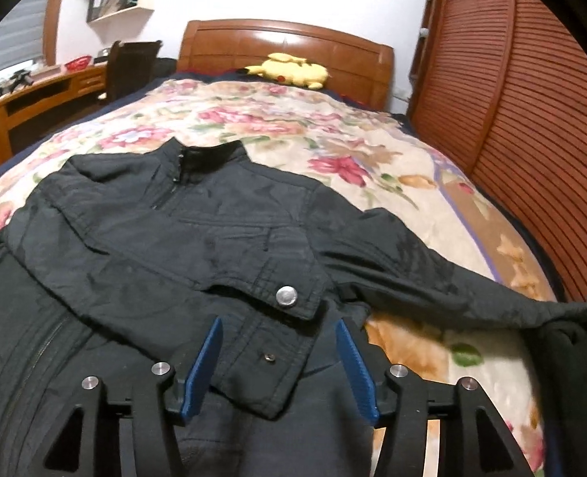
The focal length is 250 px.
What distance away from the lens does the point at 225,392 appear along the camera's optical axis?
138 mm

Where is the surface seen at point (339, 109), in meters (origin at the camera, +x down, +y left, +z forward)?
(-0.659, -0.242, 1.164)

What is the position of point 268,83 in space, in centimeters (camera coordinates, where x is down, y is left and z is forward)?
(-89.0, 12.8, 125.5)

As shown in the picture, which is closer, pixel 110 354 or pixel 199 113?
pixel 110 354

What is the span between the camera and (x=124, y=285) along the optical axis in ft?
0.625

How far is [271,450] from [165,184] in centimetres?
36.2

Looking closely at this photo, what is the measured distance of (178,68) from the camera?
4.437 feet

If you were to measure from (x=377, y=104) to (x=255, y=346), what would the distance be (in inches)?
68.96

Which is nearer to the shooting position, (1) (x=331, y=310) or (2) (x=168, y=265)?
(1) (x=331, y=310)

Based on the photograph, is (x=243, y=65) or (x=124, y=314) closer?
(x=124, y=314)

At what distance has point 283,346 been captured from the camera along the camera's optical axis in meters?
0.179

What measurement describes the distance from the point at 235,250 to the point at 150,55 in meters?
1.506

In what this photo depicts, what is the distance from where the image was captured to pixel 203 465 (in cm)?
9.9

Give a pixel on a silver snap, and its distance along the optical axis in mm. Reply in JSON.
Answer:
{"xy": [287, 296], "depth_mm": 189}

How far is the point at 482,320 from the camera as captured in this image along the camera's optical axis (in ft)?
0.626

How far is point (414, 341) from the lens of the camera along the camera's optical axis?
0.714 ft

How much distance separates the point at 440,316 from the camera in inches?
8.24

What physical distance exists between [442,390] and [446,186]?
52.6cm
